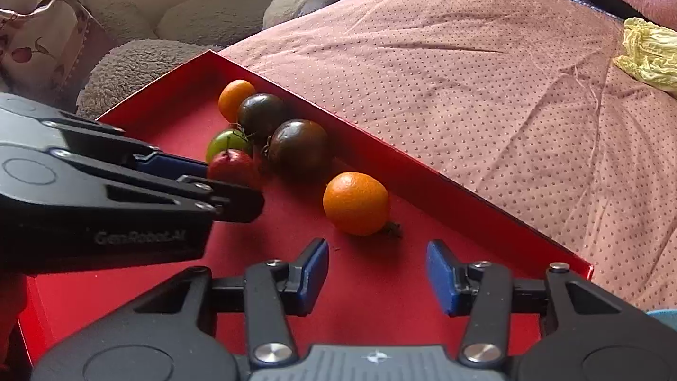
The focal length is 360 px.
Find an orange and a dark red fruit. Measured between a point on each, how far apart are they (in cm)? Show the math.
Orange: pixel (356, 202), depth ≈ 18.0 cm
Dark red fruit: pixel (230, 165), depth ≈ 17.1 cm
Offset in the image plane ≈ 6.7 cm
Depth offset = 18.0 - 17.1 = 0.9 cm
Straight-line distance = √(offset in the image plane² + depth offset²) = √(6.7² + 0.9²) = 6.8 cm
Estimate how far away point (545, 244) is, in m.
0.159
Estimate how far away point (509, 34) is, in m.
0.336
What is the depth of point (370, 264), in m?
0.184
